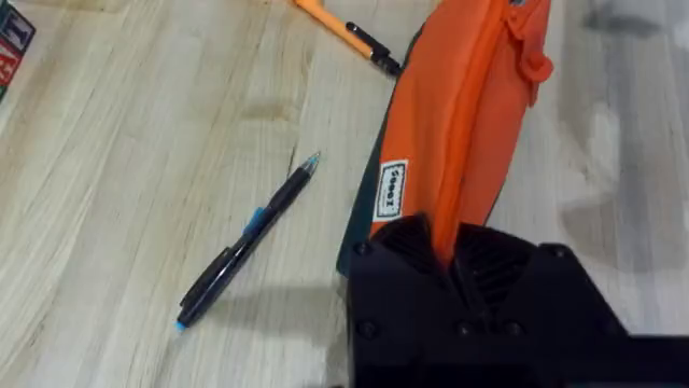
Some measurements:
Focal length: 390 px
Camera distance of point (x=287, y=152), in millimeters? Approx. 291 mm
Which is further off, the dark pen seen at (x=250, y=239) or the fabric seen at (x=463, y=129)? The dark pen
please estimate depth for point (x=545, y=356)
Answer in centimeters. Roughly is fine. Approx. 10 cm
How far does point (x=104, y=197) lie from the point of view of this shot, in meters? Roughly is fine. Approx. 0.28 m
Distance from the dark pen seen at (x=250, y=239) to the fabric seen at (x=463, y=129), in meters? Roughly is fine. Approx. 0.15 m
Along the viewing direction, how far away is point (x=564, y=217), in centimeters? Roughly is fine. Approx. 27 cm
